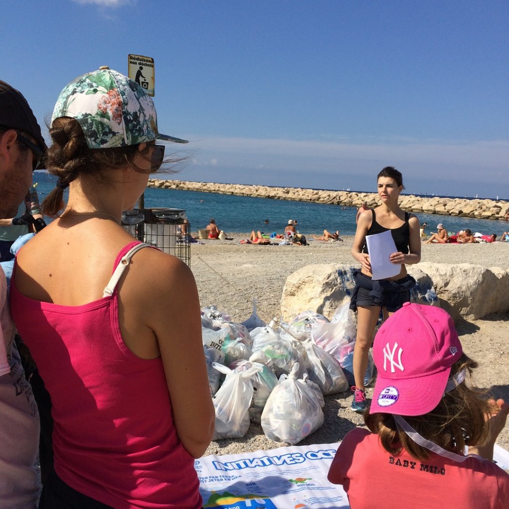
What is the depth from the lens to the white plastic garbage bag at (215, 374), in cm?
360.7
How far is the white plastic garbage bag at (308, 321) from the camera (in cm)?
460.9
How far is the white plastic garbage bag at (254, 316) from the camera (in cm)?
469.9
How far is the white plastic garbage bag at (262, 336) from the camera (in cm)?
389.3
